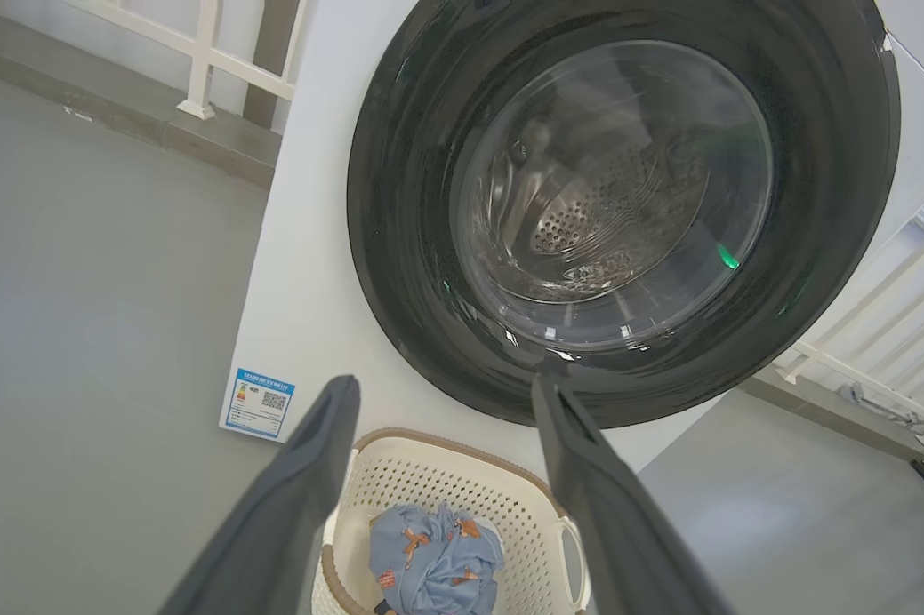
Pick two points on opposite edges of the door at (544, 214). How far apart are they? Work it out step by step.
Actual size ≈ 47.2 cm
Opposite edges: (347, 214), (881, 214)
Size in pixels = 881 − 347 = 534 px
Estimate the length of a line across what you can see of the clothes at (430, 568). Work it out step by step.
Actual size ≈ 14.4 cm
Opposite edges: (370, 567), (497, 571)
Size in pixels = √((497 − 370)² + (571 − 567)²) = 127 px
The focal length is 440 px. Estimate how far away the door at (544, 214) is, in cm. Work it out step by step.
Depth = focal length × actual size ÷ size in pixels = 440 × 47.2 ÷ 534 = 38.9 cm
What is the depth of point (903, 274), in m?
1.430
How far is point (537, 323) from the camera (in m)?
0.510
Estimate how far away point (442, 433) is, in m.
0.579
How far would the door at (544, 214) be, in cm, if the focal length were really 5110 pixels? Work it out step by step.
Depth = focal length × actual size ÷ size in pixels = 5110 × 47.2 ÷ 534 = 451.7 cm
